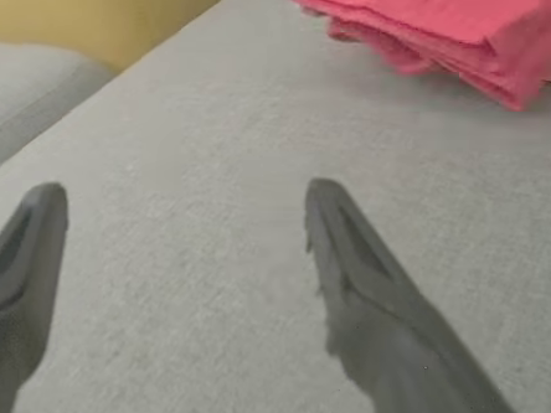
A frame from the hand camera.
1. Is pixel (195, 232) further away from the camera than pixel (364, 77)?
Nope.
2. Quick check: how far is pixel (535, 149) from pixel (195, 232)? In mm, please.
Around 156 millimeters.
3. Using depth, how far is pixel (530, 103) from pixel (281, 36)? In mm, please.
Around 184 millimeters.
4. please estimate depth for pixel (535, 149)
In mm, please.
Around 289 millimeters.
5. Is pixel (75, 328) less than 600 millimeters from the camera?
Yep.
